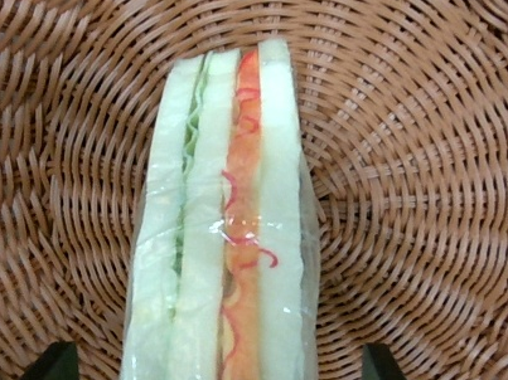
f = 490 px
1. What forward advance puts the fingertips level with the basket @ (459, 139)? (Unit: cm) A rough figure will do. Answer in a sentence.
Measured along the approach axis, the fingertips are short of the basket @ (459, 139) by 5 cm.
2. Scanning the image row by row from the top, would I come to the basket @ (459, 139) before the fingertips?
Yes.
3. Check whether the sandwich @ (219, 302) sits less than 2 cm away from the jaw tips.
No.
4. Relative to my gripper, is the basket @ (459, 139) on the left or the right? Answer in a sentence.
To bring the tool in line with the basket @ (459, 139), nudge it right.
